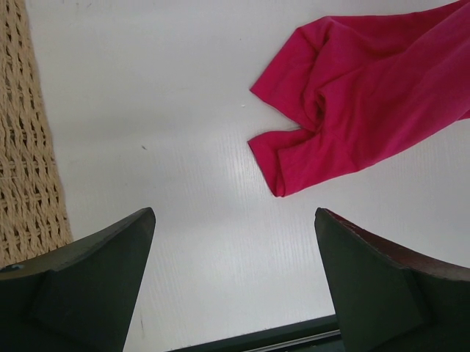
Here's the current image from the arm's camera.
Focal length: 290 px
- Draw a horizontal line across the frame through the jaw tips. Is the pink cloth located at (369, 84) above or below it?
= above
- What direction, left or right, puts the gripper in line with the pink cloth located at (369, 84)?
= right
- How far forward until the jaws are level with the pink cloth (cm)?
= 23.2
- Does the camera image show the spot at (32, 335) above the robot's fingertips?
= no
